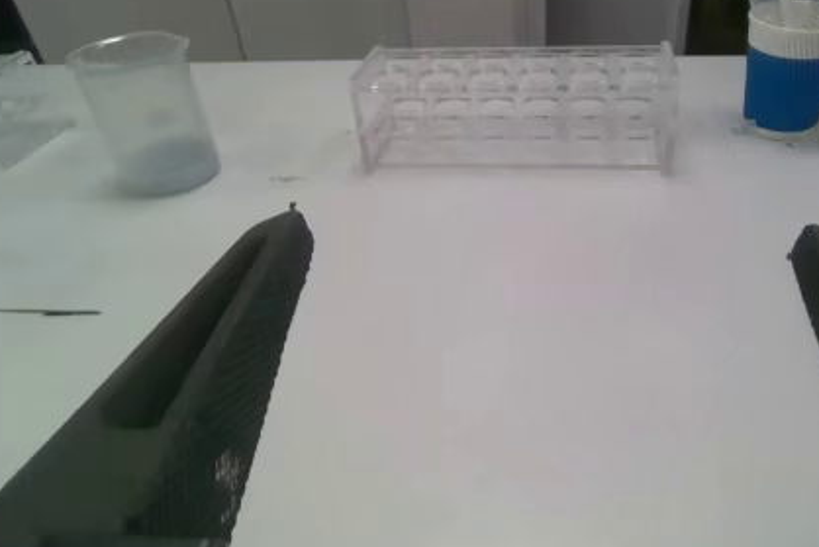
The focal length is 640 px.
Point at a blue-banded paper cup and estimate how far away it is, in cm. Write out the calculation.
Position in the image: (792, 53)
Edge pixels: (797, 136), (805, 1)
Size in pixels = √((805 − 797)² + (136 − 1)²) = 135 px
Actual size ≈ 10.4 cm
Depth = focal length × actual size ÷ size in pixels = 640 × 10.4 ÷ 135 = 49.3 cm
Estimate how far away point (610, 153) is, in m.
0.49
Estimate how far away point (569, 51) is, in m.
0.48
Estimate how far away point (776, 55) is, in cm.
46.7
